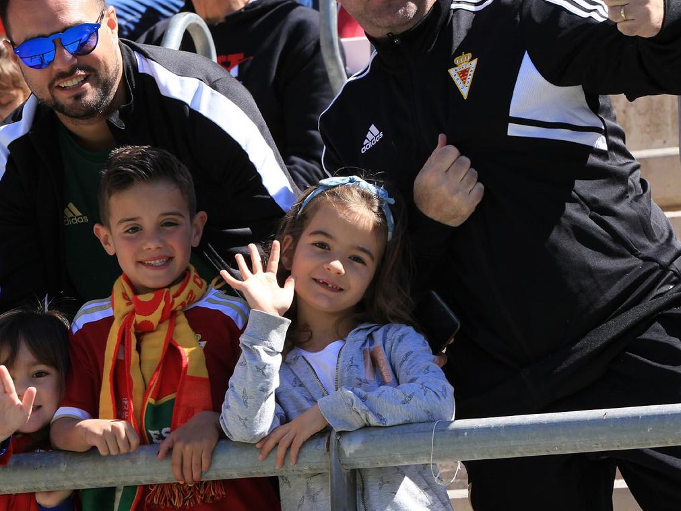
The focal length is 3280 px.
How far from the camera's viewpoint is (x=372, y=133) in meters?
6.41

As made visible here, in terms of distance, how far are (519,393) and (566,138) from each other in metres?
0.48

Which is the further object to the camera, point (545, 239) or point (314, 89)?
point (314, 89)

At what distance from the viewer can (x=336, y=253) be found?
6022 millimetres

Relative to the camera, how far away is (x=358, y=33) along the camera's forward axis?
11.1m

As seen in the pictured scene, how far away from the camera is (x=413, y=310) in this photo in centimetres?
610

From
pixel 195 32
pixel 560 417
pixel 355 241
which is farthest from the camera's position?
pixel 195 32

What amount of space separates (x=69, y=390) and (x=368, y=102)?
0.83 metres

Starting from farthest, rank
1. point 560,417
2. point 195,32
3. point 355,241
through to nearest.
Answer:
point 195,32 → point 355,241 → point 560,417

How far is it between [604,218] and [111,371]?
3.25 feet

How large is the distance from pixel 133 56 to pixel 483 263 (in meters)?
1.31

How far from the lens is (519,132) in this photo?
19.7ft

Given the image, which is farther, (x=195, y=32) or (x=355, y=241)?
(x=195, y=32)

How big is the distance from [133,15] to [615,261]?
445 centimetres

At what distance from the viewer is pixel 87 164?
704 centimetres

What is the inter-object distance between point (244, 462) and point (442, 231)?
75 cm

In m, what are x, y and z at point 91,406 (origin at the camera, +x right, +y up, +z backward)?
(-0.47, -0.29, -6.23)

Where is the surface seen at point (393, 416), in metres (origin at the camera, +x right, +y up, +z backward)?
(0.09, -0.27, -5.43)

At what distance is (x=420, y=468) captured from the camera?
5897 millimetres

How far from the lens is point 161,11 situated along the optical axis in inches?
401

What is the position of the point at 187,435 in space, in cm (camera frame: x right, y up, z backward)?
(-26, -30, -556)

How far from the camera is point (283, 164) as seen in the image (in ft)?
25.9
